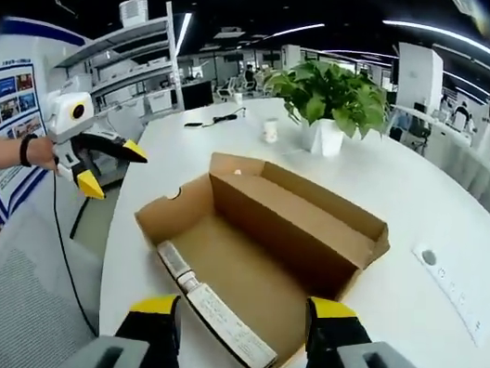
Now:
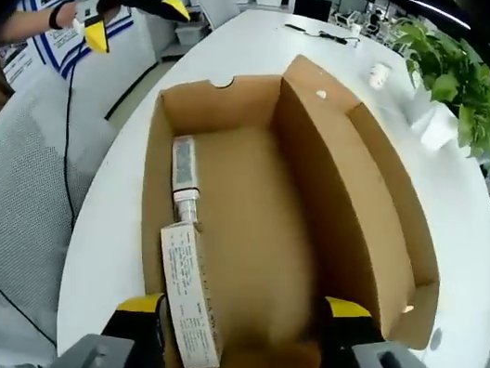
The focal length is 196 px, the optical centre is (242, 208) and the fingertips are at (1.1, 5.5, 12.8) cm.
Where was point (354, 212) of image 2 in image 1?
[302, 230]
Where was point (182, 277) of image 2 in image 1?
[217, 313]
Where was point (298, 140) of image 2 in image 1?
[240, 209]
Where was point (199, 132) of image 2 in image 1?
[171, 236]
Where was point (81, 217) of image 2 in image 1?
[101, 320]
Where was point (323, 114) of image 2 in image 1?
[248, 185]
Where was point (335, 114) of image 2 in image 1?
[254, 180]
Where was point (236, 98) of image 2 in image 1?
[187, 201]
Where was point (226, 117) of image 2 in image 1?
[186, 217]
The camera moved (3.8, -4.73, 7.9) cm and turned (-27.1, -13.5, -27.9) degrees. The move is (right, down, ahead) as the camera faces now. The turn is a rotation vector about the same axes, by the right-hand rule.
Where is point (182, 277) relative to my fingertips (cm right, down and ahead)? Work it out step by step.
Match in image 1: (217, 313)
Lens distortion: significant, but it mostly cancels in the depth
Without the rotation = (217, 313) rotated by (27.1, 13.5, 27.9) degrees = (243, 204)
Shift in y = 204 - 277 = -73 px
Pixels from centre = 204 - 208 = -4 px
Depth = (focal length * move down - pixels from centre * move ahead) / shift = (196 * (-4.73) - (-4) * 7.9) / (-73) = (-927.08 - (-31.6)) / (-73) = -895.48 / (-73) = 12.3 cm
Right of the camera: about -4.1 cm
Down from the camera: about 4.7 cm
From the fingertips = (right, down, depth) - fingertips = (-4.1, 4.7, 12.3) - (1.1, 5.5, 12.8) = (-5.2, -0.8, -0.5) cm
Between the fingers? no
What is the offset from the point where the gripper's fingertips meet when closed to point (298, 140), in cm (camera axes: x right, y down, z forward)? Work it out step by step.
Match in image 1: (240, 209)
Lens distortion: too large to triangulate
Estimated depth: about 20.4 cm
Right of the camera: about 6.3 cm
Down from the camera: about -7.5 cm
From the fingertips = (right, down, depth) - fingertips = (6.3, -7.5, 20.4) - (1.1, 5.5, 12.8) = (5.2, -13.0, 7.6) cm
Between the fingers? no
